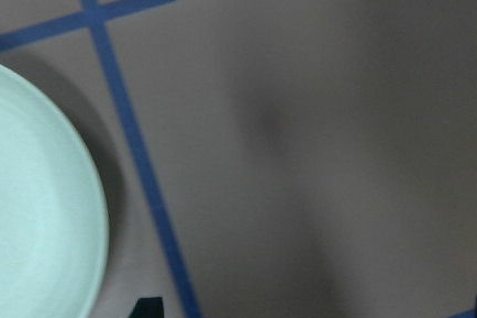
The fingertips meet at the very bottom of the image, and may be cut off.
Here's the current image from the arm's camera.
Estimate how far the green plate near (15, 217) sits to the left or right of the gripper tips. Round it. left 16 cm
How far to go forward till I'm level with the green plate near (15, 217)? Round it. 13 cm
